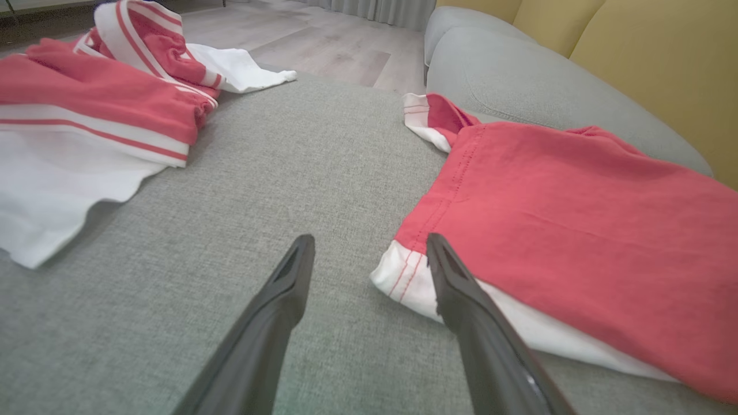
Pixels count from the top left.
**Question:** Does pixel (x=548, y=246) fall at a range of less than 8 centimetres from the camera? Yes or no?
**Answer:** No

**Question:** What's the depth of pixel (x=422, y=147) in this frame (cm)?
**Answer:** Approx. 23.5 centimetres

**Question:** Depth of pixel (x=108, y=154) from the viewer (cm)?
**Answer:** Approx. 16.0 centimetres

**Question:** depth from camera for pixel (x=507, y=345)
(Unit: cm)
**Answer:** Approx. 6.4 centimetres

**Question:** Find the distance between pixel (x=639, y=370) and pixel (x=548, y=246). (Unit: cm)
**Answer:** Approx. 6.7 centimetres

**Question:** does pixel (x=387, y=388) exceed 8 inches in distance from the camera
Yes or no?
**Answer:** No

